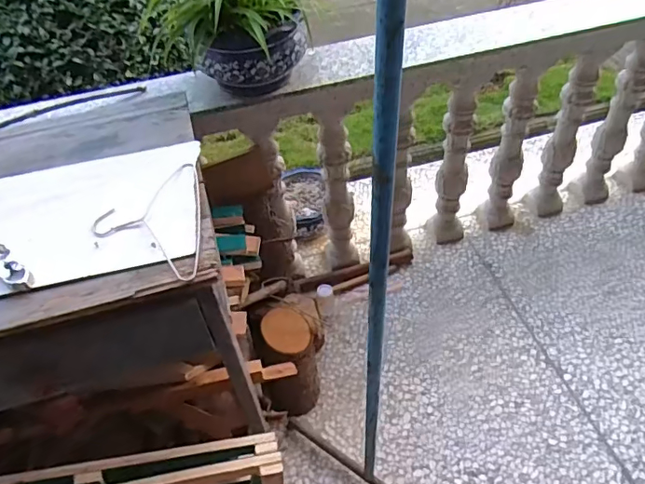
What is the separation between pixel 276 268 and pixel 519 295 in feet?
2.61

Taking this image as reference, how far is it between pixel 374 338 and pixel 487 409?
81.1 centimetres

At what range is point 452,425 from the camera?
1.40m

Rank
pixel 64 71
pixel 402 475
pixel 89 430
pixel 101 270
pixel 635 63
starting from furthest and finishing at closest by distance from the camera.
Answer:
pixel 64 71, pixel 635 63, pixel 402 475, pixel 89 430, pixel 101 270

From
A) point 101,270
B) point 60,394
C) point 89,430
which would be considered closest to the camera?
point 101,270

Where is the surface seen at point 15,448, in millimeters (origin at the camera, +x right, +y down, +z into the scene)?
(-652, 439, 1098)

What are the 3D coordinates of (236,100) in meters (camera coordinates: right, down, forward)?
(-0.200, -0.327, 1.196)

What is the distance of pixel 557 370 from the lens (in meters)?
1.50

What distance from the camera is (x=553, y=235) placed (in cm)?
182.0

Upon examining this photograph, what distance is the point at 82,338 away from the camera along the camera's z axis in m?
0.79

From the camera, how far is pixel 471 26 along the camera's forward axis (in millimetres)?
1301

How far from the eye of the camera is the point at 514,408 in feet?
4.69

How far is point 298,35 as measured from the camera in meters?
1.12

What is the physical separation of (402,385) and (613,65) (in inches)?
44.61

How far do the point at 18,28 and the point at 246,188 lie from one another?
0.96m

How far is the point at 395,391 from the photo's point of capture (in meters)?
1.47

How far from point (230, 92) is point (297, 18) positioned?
0.735ft

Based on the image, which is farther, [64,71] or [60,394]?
[64,71]

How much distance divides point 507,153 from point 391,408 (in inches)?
35.23

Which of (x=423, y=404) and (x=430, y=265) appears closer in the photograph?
(x=423, y=404)

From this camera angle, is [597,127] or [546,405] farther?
[597,127]

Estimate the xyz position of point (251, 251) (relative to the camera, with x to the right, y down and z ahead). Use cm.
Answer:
(-16.2, 2.2, 117.3)

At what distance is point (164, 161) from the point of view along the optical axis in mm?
943
